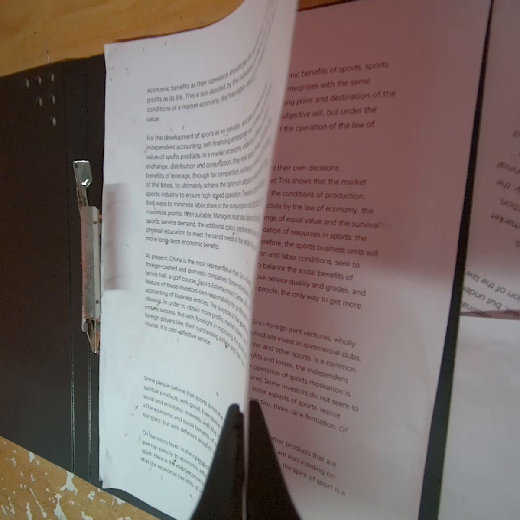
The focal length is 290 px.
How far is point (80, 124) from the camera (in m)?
0.213
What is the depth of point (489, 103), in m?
0.125
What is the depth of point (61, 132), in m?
0.221
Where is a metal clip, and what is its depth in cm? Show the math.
Position in the image: (90, 217)
Opposite edges: (84, 160), (95, 353)
Span in pixels = √((95 − 84)² + (353 − 160)²) = 193 px
True span ≈ 13.3 cm
Depth = focal length × true span ÷ span in pixels = 290 × 13.3 ÷ 193 = 20.0 cm
